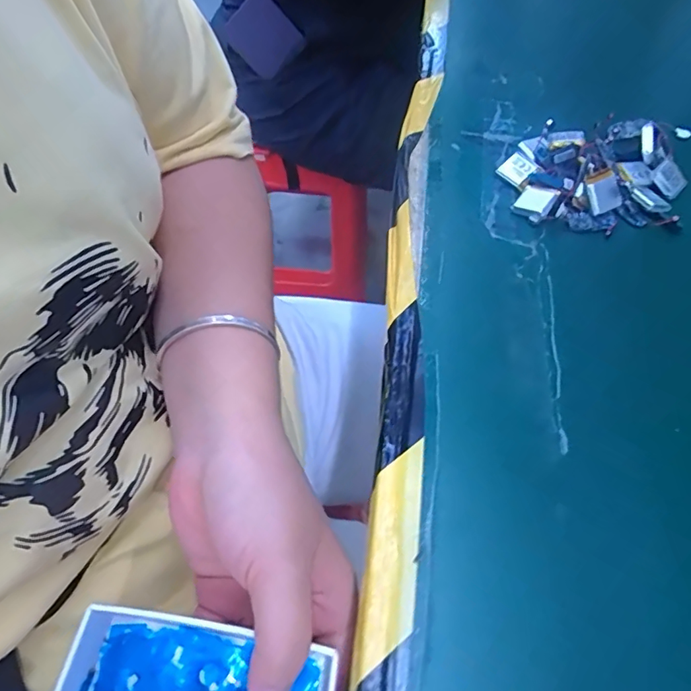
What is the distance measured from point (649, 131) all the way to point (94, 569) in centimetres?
41.0

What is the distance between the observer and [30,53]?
16.8 cm

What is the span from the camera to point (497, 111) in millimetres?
357

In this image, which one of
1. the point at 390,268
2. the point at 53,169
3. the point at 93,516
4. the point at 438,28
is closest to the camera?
the point at 53,169

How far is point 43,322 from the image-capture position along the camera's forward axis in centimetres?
18.6

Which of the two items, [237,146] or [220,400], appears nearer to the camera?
[220,400]

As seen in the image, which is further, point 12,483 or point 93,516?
point 93,516

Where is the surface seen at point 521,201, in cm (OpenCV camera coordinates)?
(10.9, -8.9, 31.0)

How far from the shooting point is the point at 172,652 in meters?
0.20

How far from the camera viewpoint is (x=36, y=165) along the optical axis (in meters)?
0.17

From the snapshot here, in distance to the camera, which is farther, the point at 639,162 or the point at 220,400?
the point at 639,162

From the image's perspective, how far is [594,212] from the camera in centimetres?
29.3

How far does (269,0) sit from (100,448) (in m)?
0.61

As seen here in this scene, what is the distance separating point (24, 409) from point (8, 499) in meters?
0.04

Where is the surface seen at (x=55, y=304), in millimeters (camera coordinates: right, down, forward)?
(-109, -15, 188)

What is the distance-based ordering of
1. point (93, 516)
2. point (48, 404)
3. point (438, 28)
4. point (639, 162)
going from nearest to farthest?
point (48, 404) → point (93, 516) → point (639, 162) → point (438, 28)

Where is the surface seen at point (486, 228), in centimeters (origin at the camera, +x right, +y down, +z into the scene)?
(8.4, -6.9, 29.7)

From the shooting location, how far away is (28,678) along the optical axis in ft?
0.83

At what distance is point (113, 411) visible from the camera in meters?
0.24

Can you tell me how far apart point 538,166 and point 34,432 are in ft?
1.02

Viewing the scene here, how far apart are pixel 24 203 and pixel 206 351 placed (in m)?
0.09

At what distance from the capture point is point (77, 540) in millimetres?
230

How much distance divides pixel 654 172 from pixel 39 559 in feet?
1.29
